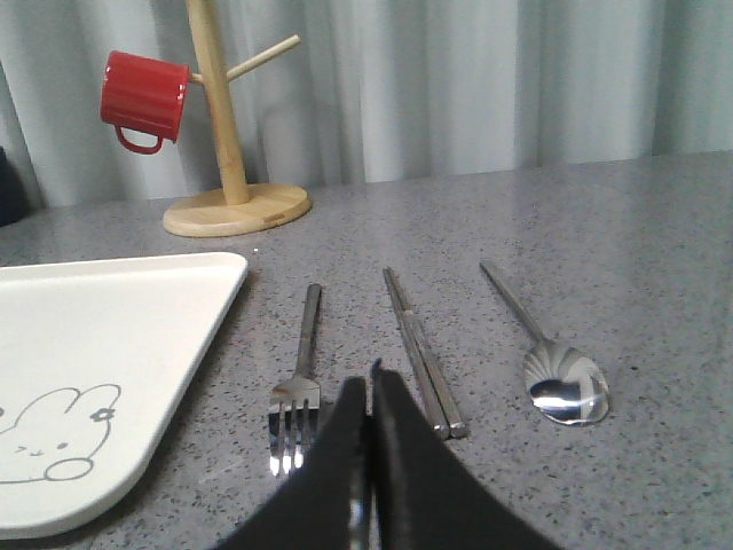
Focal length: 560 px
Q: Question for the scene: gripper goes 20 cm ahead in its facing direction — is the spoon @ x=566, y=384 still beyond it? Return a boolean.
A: False
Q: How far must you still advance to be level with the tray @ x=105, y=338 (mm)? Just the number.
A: 218
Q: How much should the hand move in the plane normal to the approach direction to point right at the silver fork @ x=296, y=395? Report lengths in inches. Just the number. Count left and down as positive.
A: 1.4, 3.2
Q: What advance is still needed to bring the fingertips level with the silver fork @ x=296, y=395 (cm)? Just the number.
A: 12.8
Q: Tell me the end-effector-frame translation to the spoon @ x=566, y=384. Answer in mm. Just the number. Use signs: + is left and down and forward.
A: -90, 75, 129
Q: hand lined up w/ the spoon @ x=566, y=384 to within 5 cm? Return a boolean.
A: False
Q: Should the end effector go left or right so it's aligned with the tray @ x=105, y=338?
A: left
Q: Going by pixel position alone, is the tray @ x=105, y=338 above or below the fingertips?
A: Above
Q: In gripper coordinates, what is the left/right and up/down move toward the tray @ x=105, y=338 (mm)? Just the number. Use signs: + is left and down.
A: 166, 99
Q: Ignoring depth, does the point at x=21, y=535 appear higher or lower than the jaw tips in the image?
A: Lower
